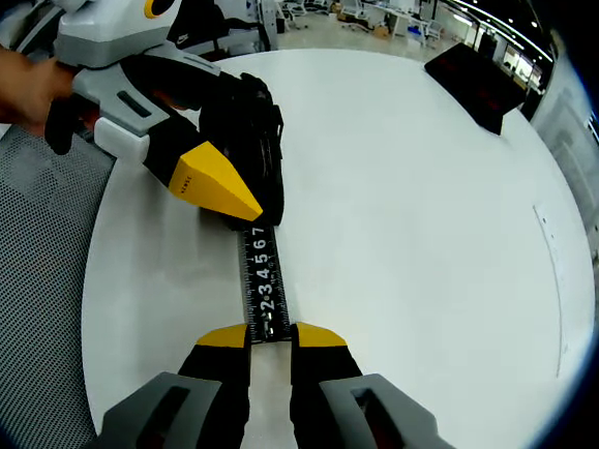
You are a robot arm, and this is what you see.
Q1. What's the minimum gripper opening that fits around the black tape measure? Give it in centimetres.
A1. 2.1cm

